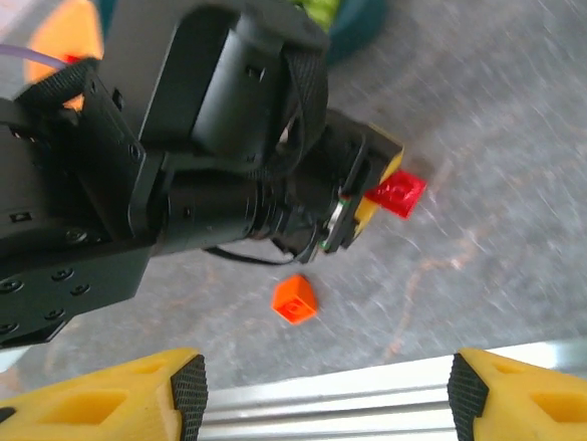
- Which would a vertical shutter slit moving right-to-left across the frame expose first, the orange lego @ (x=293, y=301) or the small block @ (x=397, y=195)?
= the small block
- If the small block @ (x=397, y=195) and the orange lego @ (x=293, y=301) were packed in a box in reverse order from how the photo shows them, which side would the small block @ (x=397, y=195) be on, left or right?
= left
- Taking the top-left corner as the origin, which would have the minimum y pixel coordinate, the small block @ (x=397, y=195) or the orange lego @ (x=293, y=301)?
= the small block
